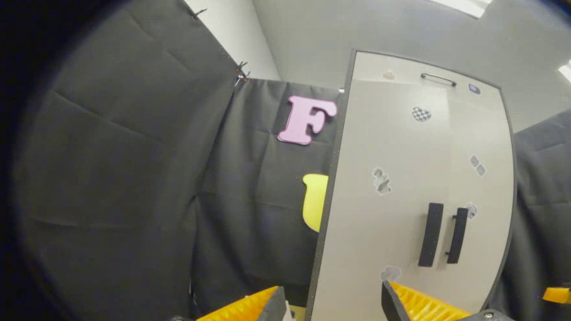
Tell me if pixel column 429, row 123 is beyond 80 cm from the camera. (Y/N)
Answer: N
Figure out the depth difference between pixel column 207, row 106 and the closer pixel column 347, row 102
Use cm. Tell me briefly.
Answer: Looks like 52.3 cm.
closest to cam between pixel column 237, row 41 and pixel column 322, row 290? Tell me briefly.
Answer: Pixel column 322, row 290.
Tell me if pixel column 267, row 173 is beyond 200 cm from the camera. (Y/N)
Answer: N
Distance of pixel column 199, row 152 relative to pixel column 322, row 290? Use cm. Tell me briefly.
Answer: About 87.5 cm apart.
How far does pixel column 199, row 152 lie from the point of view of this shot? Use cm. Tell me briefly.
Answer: Roughly 97.9 cm from the viewpoint.
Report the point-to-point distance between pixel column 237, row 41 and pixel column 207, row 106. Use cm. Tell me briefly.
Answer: roughly 115.0 cm
